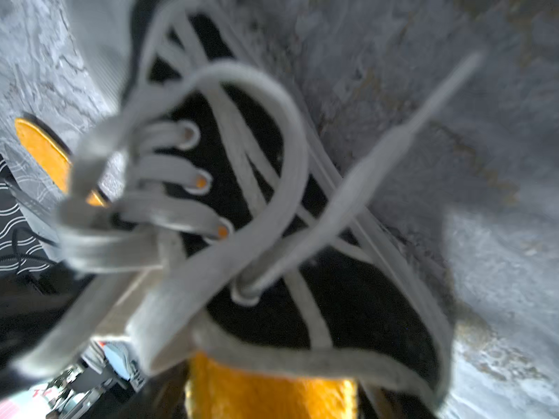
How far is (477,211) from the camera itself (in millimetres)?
100

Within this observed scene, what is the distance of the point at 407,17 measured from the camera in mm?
83

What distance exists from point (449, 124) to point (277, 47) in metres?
0.079

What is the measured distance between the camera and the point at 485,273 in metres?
0.110

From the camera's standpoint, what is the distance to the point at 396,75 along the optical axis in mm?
92

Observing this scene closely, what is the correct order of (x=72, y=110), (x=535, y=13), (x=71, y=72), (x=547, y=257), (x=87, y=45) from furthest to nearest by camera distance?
(x=72, y=110) → (x=71, y=72) → (x=87, y=45) → (x=547, y=257) → (x=535, y=13)

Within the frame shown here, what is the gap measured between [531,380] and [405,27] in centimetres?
16.9

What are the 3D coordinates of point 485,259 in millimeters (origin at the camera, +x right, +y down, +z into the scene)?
(92, 21, 107)

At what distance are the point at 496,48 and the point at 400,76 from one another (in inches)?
1.09

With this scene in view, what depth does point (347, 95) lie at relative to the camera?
0.337ft

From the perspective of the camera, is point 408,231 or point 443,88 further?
point 408,231

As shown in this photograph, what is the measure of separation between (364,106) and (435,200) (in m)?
0.050

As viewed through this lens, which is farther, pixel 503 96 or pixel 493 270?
pixel 493 270

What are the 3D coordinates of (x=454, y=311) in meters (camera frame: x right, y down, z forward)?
(0.091, 0.050, 0.126)

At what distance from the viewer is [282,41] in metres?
0.105

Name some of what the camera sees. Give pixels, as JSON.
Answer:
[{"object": "insole", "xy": [268, 384]}]

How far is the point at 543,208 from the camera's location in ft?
0.295

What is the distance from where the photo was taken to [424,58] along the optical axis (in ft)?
0.281
